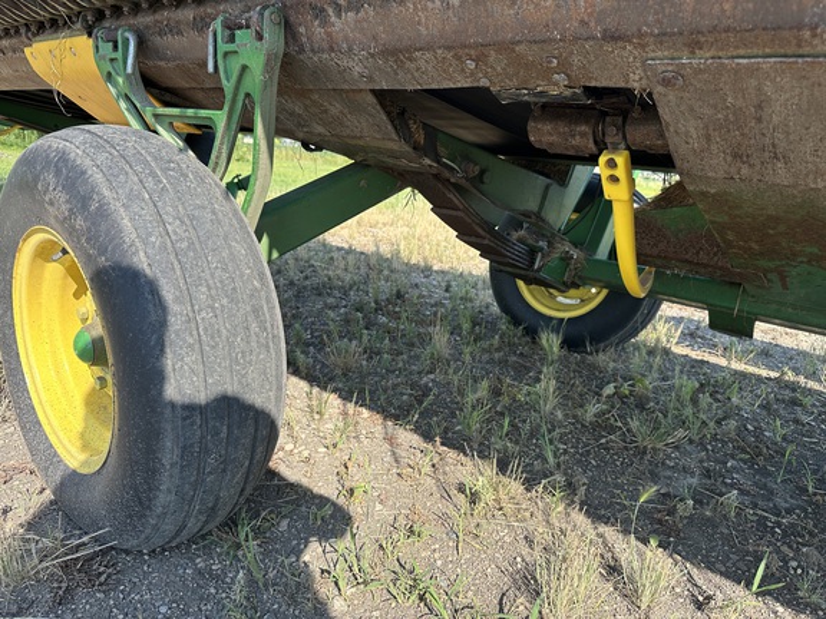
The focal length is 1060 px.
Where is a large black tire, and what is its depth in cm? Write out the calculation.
Pixel: (574, 327)
Endpoints: (491, 275), (647, 325)
Apparent size = sqrt((647 - 491)^2 + (325 - 275)^2) = 164 px
Real size ≈ 56.4 cm
Distance = focal length * real size / apparent size = 1060 * 56.4 / 164 = 364.5 cm
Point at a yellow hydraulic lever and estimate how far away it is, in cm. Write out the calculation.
Pixel: (624, 219)
Endpoints: (611, 151), (638, 297)
Apparent size = sqrt((638 - 611)^2 + (297 - 151)^2) = 148 px
Real size ≈ 30.2 cm
Distance = focal length * real size / apparent size = 1060 * 30.2 / 148 = 216.3 cm
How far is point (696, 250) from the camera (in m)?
2.608
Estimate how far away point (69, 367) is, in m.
2.641
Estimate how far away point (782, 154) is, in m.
1.859
